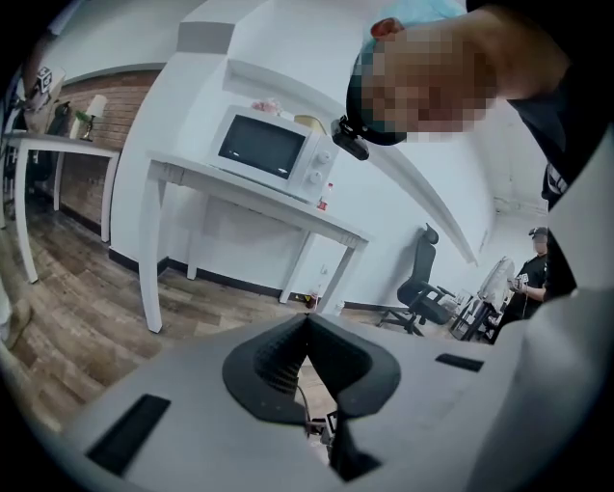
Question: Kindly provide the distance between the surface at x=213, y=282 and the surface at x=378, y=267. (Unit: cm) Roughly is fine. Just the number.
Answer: 148

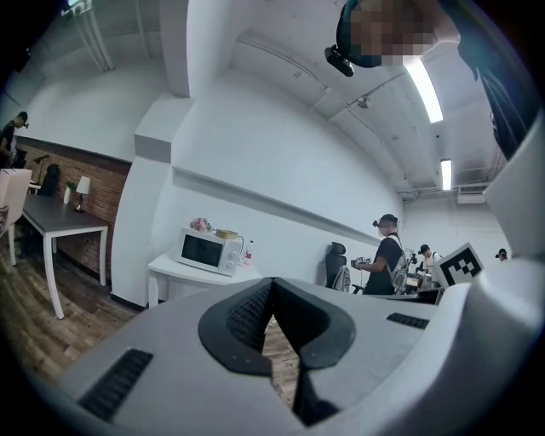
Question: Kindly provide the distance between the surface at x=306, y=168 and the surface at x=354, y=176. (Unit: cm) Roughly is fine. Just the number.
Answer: 104

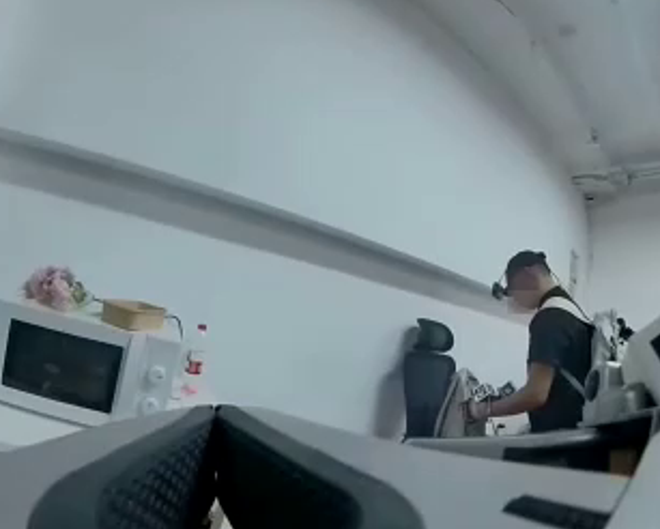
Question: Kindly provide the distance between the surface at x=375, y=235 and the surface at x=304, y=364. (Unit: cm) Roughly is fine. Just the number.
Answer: 66

